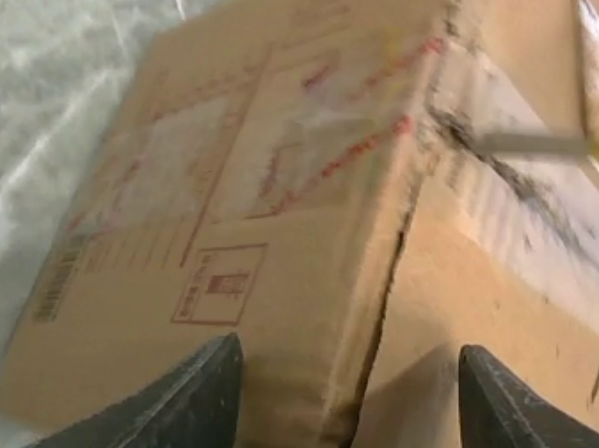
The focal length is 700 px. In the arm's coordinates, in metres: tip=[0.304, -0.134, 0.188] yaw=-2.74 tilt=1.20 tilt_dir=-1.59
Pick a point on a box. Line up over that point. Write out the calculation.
Box: pixel (285, 192)
Where the gripper would land: (348, 355)
Error right in the image: about -0.001 m
Error up in the image: about 0.039 m
Image right, in the arm's axes = (cos(yaw), sin(yaw)) = (cos(-2.74), sin(-2.74)) = (-0.920, -0.391)
Image up, in the arm's axes = (-sin(yaw), cos(yaw)) = (0.391, -0.920)
Move = error right * image right + error up * image up = -0.001 * (-0.920, -0.391) + 0.039 * (0.391, -0.920) = (0.016, -0.035) m
Target = tip + move = (0.304, -0.134) + (0.016, -0.035) = (0.320, -0.169) m
Length of the move = sqrt(0.016^2 + (-0.035)^2) = 0.038 m
Lined up before moving (within 0.02 m)? 0.038 >= 0.02, so no
